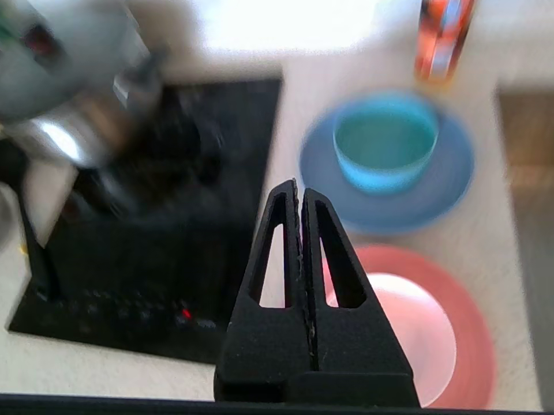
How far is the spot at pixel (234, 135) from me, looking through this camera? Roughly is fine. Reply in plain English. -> The camera is separated from the spot at pixel (234, 135) by 21 inches.
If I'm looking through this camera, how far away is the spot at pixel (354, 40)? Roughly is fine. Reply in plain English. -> The distance from the camera to the spot at pixel (354, 40) is 21 inches.
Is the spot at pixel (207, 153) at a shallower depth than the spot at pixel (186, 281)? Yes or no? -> No.
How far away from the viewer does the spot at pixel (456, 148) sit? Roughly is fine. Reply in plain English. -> The depth of the spot at pixel (456, 148) is 17 inches.
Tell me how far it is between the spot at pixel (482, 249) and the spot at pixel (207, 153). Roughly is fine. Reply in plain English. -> A string stretched from the spot at pixel (482, 249) to the spot at pixel (207, 153) would measure 14 inches.
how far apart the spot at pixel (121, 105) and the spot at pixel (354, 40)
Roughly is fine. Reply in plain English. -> The Euclidean distance from the spot at pixel (121, 105) to the spot at pixel (354, 40) measures 13 inches.
